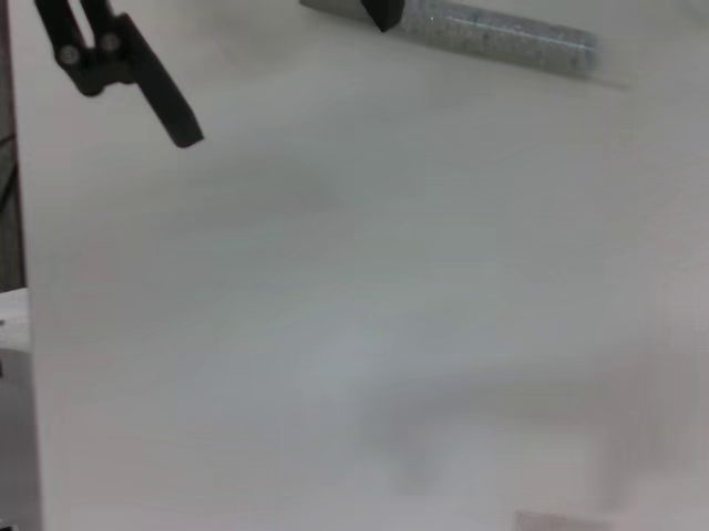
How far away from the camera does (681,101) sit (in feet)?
0.80

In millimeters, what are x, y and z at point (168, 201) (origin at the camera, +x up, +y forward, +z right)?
(26, 264, -76)

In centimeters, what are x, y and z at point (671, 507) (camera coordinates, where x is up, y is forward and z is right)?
(-7.8, 22.0, 10.1)

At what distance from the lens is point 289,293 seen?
0.25 meters

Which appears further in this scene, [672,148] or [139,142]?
[139,142]

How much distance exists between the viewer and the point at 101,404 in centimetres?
25.3

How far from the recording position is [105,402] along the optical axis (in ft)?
0.83

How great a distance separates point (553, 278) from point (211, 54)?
6.33 inches

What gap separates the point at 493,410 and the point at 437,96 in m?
0.12

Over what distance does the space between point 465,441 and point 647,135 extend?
0.417 feet

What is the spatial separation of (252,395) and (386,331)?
0.05 metres

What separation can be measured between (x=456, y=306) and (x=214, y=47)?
0.471ft

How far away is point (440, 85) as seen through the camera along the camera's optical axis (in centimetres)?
25.7

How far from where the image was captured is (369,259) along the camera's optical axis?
0.25 m

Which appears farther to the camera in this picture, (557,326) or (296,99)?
(296,99)

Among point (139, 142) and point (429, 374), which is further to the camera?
point (139, 142)

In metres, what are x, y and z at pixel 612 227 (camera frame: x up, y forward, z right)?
(0.014, 0.238, 0.088)

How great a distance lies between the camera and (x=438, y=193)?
249mm

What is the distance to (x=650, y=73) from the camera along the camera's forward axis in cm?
24.7

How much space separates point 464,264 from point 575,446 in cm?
7.2

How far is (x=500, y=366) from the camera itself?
0.23 m
